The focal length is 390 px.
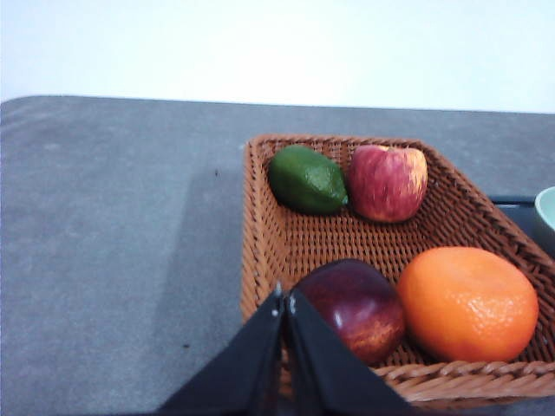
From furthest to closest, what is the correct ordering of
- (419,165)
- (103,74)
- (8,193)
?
(103,74)
(8,193)
(419,165)

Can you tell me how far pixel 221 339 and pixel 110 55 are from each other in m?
0.569

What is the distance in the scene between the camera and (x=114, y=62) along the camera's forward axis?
25.75 inches

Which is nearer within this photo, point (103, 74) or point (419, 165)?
point (419, 165)

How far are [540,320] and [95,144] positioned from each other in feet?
1.674

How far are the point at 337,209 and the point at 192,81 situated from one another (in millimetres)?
442

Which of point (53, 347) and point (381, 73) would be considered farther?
point (381, 73)

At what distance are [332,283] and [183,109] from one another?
53.4 centimetres

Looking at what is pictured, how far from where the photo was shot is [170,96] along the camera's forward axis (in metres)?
0.692

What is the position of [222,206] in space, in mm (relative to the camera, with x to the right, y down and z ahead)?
(-68, -1, 402)

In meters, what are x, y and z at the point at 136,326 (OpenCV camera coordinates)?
(-0.102, 0.080, 0.266)

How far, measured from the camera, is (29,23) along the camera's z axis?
61.1 cm

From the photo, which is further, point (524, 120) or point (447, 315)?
point (524, 120)

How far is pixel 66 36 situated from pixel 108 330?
1.834ft

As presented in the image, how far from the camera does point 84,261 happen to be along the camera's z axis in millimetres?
318

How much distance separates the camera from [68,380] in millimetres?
229

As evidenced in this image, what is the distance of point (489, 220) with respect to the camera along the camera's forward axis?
1.000ft

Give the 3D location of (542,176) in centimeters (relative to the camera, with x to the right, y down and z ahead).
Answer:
(33.4, -4.1, 52.2)

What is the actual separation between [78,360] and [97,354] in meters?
0.011

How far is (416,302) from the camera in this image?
0.742 ft

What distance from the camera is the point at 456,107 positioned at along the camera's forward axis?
747 millimetres

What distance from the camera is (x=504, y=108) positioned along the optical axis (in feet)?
2.482

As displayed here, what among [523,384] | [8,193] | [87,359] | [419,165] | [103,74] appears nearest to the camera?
[523,384]
